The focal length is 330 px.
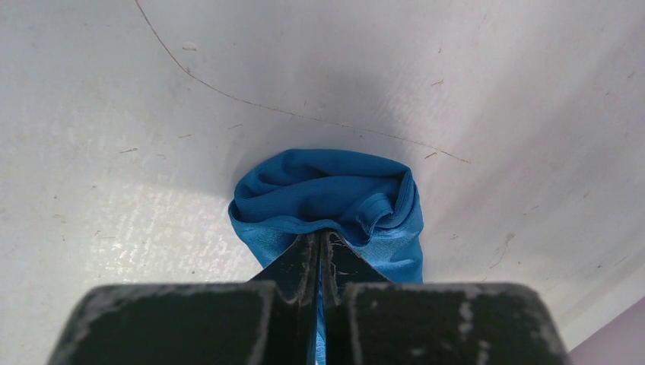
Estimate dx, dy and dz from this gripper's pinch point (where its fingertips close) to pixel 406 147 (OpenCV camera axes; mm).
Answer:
(39, -34, 1)

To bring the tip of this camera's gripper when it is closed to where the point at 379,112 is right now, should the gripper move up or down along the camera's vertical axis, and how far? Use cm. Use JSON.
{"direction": "up", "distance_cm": 4.7}

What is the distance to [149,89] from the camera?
97mm

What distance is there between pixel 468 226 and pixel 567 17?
12.5 cm

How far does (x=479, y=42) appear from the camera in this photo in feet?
0.425

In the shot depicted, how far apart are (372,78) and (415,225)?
0.253 feet

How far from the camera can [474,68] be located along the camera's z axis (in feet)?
0.447

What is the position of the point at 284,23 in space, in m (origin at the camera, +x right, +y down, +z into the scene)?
(-0.012, -0.049, 0.099)

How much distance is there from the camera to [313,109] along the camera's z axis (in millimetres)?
121

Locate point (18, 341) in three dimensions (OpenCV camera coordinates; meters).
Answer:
(-0.128, 0.066, 0.137)

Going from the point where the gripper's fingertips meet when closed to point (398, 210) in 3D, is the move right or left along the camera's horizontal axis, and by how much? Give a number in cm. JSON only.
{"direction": "right", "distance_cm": 3.5}

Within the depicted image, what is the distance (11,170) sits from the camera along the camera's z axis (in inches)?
3.81

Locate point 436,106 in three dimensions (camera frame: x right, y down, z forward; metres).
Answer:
(0.049, -0.034, 0.142)

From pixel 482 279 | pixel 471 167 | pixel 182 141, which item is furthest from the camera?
pixel 482 279

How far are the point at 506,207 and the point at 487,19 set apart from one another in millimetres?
135

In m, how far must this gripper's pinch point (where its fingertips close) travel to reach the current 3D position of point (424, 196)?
0.063

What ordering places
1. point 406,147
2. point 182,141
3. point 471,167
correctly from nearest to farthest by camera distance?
point 182,141 < point 406,147 < point 471,167

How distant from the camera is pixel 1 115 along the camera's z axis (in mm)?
88

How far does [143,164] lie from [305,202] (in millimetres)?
61

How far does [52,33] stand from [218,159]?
0.056 m

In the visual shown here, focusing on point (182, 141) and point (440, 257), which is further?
point (440, 257)

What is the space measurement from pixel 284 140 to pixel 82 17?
0.222ft

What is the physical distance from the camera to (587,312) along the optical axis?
1.696ft

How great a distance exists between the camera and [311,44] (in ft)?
0.348

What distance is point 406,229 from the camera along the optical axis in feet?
0.518

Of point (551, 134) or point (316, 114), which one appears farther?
point (551, 134)

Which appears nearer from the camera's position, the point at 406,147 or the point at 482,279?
the point at 406,147
